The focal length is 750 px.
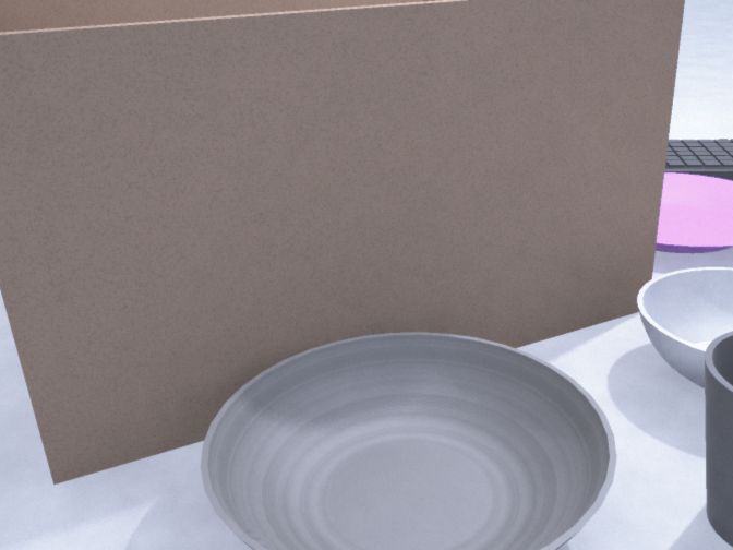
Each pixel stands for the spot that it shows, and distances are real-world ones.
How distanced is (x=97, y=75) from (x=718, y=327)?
0.399m

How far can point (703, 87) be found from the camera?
1259 mm

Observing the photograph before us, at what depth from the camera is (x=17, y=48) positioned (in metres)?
0.318

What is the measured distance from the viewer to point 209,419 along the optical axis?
0.419 metres

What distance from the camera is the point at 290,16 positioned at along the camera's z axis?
1.174 feet

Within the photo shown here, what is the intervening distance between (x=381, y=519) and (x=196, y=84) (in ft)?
0.719

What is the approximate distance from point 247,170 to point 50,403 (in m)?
0.150

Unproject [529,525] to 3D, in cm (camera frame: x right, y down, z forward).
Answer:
(7.3, 11.2, 33.3)

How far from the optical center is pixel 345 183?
1.315 ft

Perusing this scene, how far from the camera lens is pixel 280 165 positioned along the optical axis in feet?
1.255

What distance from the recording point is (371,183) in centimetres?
40.7

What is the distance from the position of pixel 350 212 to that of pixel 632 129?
196 millimetres

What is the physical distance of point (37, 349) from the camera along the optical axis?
36.6cm

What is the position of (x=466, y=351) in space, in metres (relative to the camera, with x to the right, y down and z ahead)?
(0.057, 0.044, 0.425)

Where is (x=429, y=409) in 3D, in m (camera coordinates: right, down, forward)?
(0.035, 0.075, 0.418)

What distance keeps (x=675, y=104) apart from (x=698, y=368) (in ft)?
2.829

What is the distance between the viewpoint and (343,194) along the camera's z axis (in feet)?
1.321
